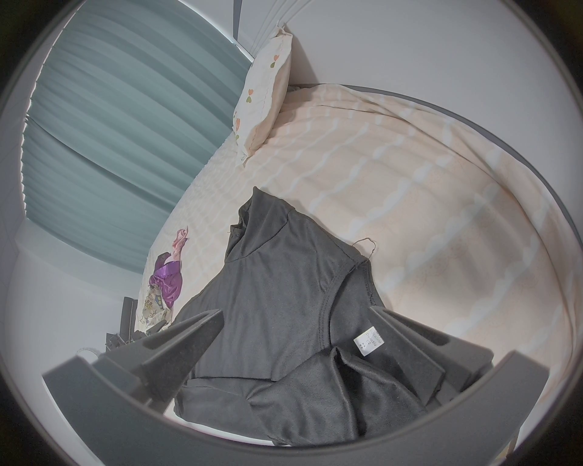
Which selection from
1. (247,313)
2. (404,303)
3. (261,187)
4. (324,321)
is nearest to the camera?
(404,303)

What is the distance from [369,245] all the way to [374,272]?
0.033m

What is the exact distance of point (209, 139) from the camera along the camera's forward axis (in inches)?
46.68

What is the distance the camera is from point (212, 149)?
49.41 inches

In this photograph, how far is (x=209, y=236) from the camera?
441mm

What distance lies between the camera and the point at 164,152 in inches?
42.75

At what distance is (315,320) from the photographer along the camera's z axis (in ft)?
0.560

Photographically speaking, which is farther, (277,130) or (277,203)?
(277,130)

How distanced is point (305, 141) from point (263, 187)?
0.150m

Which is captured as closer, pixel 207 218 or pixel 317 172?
pixel 317 172

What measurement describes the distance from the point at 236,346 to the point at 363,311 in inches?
8.30

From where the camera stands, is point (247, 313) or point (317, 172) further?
point (317, 172)

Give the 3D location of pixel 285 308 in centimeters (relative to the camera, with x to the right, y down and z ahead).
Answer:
(-0.7, 10.3, 20.2)

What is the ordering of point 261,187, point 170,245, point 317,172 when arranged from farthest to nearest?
point 170,245
point 261,187
point 317,172

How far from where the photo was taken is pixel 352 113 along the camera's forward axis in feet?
0.917

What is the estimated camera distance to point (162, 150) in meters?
1.065

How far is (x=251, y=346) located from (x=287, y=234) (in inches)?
7.25

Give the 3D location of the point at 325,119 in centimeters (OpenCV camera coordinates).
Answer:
(8.5, -27.5, 32.5)

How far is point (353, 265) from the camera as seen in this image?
0.165 m

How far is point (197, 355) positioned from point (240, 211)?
304mm

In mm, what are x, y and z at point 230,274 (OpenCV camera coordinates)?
(-120, 82, 294)

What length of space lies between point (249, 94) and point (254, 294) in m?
0.544

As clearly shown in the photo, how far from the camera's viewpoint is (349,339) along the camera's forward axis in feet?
0.444
